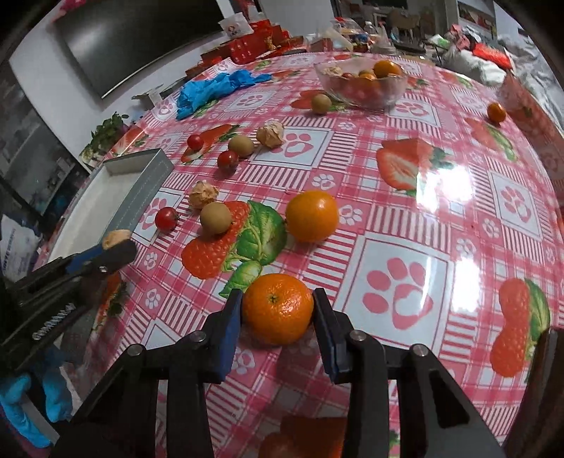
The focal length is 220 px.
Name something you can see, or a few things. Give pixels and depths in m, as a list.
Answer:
- mandarin (278,309): 0.100 m

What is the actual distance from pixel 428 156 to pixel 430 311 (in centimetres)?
14.9

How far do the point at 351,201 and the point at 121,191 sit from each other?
331 mm

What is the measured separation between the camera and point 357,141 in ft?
0.636

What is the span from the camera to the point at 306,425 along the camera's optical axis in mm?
90

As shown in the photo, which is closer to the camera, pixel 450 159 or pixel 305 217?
pixel 305 217

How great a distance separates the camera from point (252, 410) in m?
0.103

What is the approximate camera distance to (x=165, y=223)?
0.184 meters

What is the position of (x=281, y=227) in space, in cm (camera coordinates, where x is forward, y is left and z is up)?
(16.4, -0.4, 1.0)

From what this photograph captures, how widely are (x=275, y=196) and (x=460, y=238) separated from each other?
157mm

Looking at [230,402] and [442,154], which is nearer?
[230,402]

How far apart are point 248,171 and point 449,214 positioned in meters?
0.190

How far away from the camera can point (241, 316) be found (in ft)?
0.360

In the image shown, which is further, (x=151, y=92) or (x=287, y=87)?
(x=151, y=92)

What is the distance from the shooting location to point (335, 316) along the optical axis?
0.302 ft

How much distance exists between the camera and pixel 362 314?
4.61 inches

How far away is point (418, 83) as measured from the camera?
0.801 feet

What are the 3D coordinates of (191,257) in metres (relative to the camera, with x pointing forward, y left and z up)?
(0.173, 0.072, -0.014)
